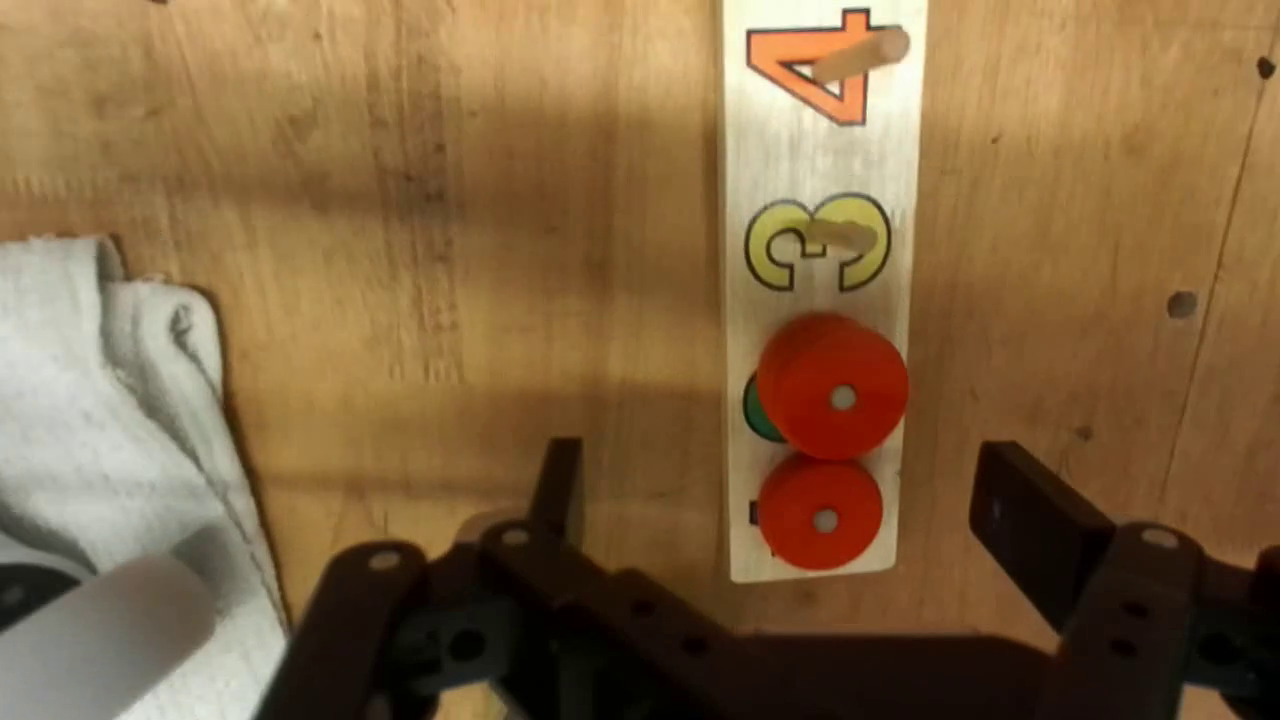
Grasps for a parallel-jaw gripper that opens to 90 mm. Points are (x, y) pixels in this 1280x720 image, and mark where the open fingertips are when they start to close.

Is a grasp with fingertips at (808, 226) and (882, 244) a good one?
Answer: No

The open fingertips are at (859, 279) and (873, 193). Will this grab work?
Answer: Yes

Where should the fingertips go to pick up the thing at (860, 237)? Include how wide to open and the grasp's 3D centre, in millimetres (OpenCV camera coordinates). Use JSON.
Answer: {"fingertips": [[835, 278], [851, 189]], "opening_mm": 24, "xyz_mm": [55, -35, 200]}

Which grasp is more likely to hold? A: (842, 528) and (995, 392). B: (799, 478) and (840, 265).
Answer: B

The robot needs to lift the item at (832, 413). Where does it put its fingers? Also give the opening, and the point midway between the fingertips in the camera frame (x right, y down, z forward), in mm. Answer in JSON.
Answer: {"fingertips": [[749, 453], [895, 297]], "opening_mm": 60, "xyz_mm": [50, 4, 207]}

